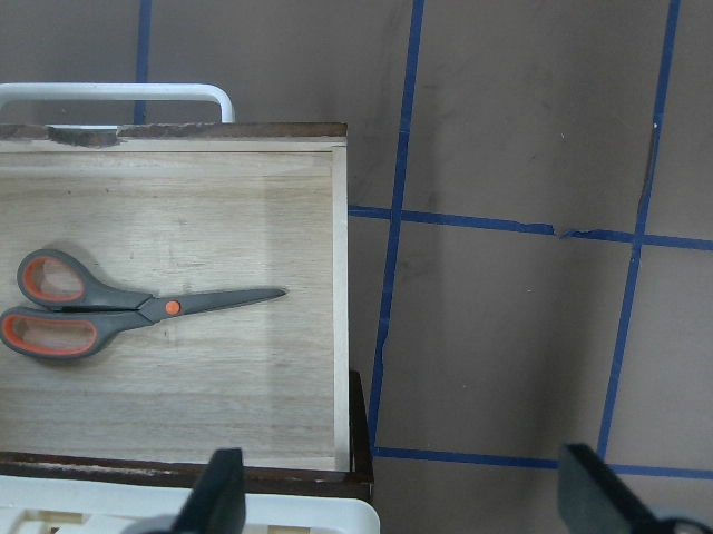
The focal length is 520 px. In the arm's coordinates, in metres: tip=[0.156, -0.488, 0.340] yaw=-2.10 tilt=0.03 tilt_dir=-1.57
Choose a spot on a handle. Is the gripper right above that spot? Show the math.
Handle: pixel (36, 333)
Where the gripper would land: (362, 299)
Error right in the picture ≈ -0.241 m
Error up in the picture ≈ -0.002 m
Picture right, in the arm's axes = (cos(yaw), sin(yaw)) = (cos(-2.10), sin(-2.10)) = (-0.505, -0.863)
Picture up, in the arm's axes = (-sin(yaw), cos(yaw)) = (0.863, -0.505)
Move = error right × picture right + error up × picture up = -0.241 × (-0.505, -0.863) + (-0.002) × (0.863, -0.505) = (0.120, 0.209) m
Goal = tip + move = (0.156, -0.488) + (0.120, 0.209) = (0.276, -0.279) m
Length of the move = √(0.120² + 0.209²) = 0.241 m
Lined up (within 0.02 m)? 0.241 ≥ 0.02, so no
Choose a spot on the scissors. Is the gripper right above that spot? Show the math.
Scissors: pixel (90, 310)
Where the gripper would land: (362, 299)
Error right in the picture ≈ -0.200 m
Error up in the picture ≈ 0.014 m, ignoring height (the point only appears below the landing spot because of the viewpoint)
Picture right, in the arm's axes = (cos(yaw), sin(yaw)) = (cos(-2.10), sin(-2.10)) = (-0.505, -0.863)
Picture up, in the arm's axes = (-sin(yaw), cos(yaw)) = (0.863, -0.505)
Move = error right × picture right + error up × picture up = -0.200 × (-0.505, -0.863) + 0.014 × (0.863, -0.505) = (0.113, 0.166) m
Goal = tip + move = (0.156, -0.488) + (0.113, 0.166) = (0.269, -0.322) m
Length of the move = √(0.113² + 0.166²) = 0.201 m
Lined up (within 0.02 m)? 0.201 ≥ 0.02, so no
